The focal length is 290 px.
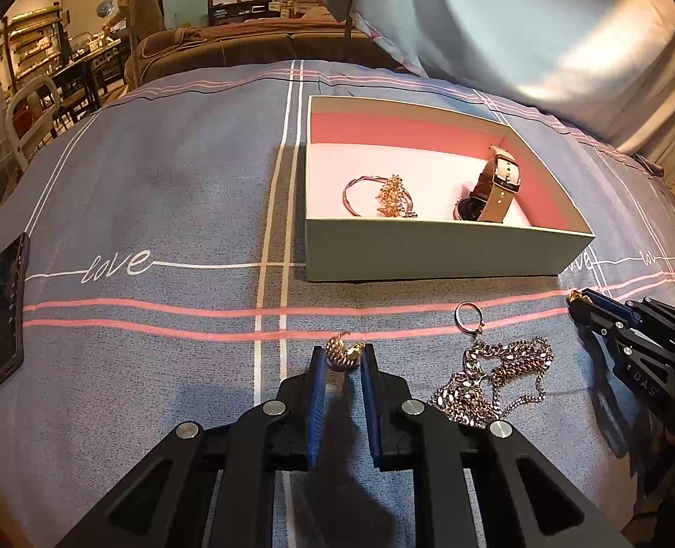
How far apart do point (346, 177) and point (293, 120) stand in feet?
0.360

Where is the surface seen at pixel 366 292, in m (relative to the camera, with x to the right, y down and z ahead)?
(0.017, 0.011, 0.162)

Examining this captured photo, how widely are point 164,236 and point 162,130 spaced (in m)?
0.166

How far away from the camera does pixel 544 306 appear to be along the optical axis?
166 mm

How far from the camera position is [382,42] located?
0.406 meters

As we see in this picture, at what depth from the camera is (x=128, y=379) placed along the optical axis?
0.113 metres

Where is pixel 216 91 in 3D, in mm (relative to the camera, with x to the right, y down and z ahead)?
(-161, -241, 297)

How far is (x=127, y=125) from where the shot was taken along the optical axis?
245mm

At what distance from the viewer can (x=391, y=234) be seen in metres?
0.132

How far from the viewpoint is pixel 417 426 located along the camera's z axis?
2.68 inches

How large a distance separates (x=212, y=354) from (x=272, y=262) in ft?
0.211

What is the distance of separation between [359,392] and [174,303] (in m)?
0.111

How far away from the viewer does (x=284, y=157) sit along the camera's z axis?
22.7 cm

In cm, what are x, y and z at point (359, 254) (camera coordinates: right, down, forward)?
(1.1, -1.0, 14.4)

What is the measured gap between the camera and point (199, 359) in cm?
12.9

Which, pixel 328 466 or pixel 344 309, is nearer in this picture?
pixel 328 466

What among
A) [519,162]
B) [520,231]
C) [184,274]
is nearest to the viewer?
[520,231]

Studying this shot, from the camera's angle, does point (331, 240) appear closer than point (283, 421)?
No

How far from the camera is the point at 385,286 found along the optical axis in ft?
0.540

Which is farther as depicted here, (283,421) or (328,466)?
(328,466)

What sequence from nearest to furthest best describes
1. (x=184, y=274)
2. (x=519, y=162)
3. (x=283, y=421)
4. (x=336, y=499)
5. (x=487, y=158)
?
1. (x=283, y=421)
2. (x=336, y=499)
3. (x=184, y=274)
4. (x=519, y=162)
5. (x=487, y=158)

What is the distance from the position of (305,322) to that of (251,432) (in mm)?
84

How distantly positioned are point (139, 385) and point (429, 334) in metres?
0.159
